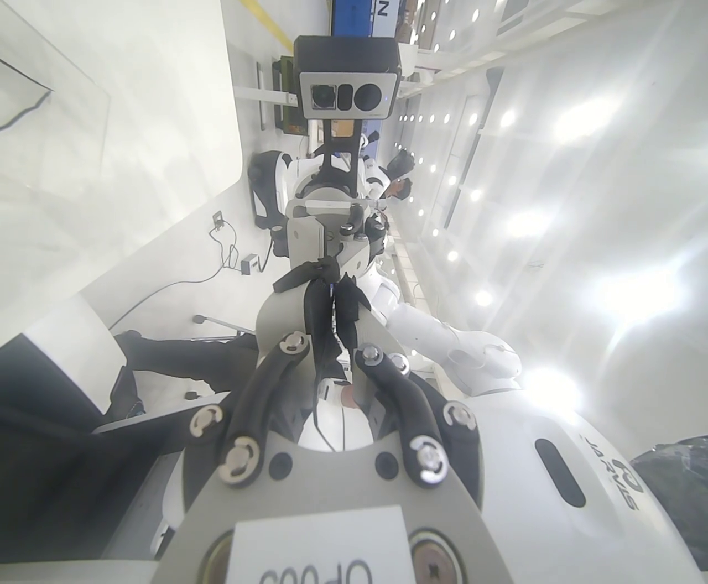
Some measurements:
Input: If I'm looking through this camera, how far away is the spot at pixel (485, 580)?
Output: 1.7 in
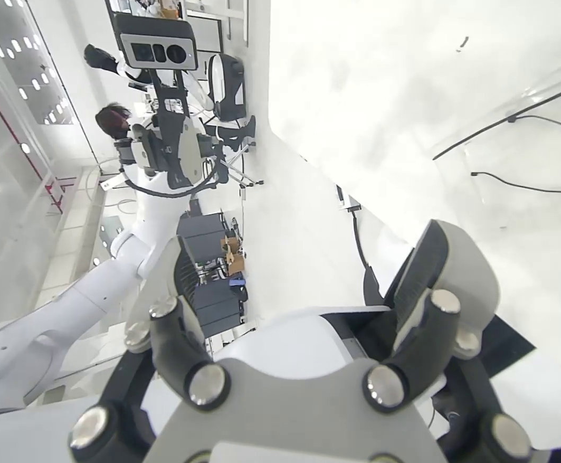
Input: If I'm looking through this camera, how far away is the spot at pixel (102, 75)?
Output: 200.9 in
